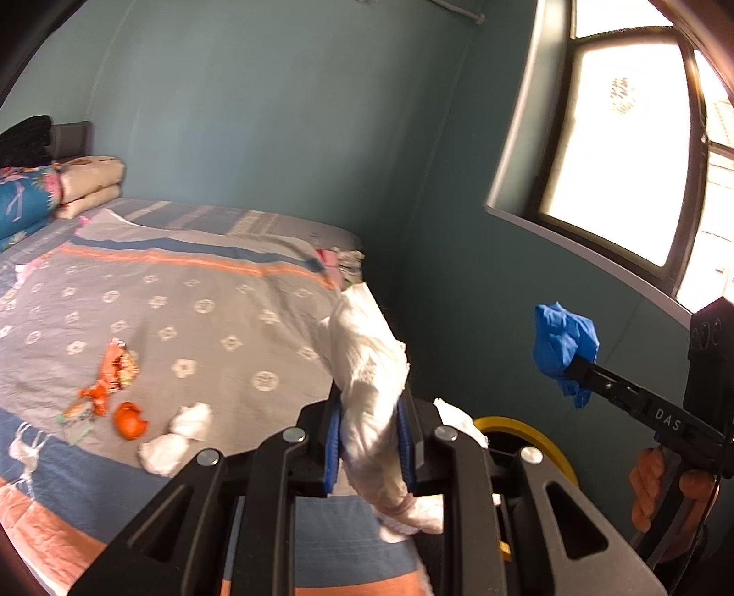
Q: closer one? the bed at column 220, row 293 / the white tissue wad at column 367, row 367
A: The white tissue wad
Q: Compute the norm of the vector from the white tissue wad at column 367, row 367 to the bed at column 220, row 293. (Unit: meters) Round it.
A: 0.64 meters
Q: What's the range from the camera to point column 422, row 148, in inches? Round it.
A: 58 inches
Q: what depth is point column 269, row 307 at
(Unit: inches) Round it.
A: 25 inches
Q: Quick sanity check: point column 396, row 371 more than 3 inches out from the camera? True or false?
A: True
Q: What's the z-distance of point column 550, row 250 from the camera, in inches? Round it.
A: 23 inches
